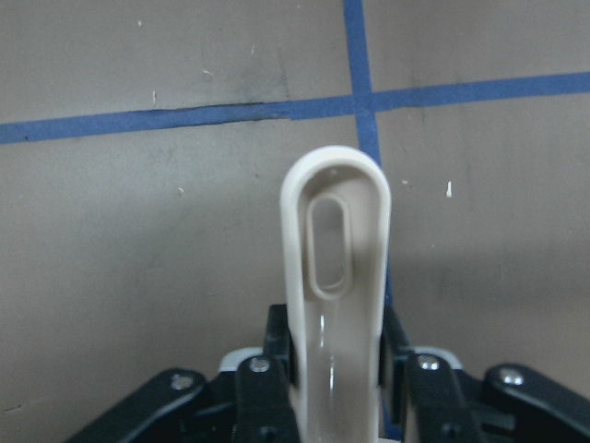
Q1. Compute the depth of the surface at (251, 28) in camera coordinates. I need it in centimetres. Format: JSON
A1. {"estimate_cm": 21.6}

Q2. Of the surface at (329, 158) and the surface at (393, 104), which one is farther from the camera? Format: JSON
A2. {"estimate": "surface at (393, 104)"}

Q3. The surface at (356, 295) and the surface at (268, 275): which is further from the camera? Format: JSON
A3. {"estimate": "surface at (268, 275)"}

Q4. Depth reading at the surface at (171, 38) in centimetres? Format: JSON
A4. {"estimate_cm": 21.6}

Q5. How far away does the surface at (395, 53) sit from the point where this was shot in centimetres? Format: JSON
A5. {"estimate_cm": 21.8}

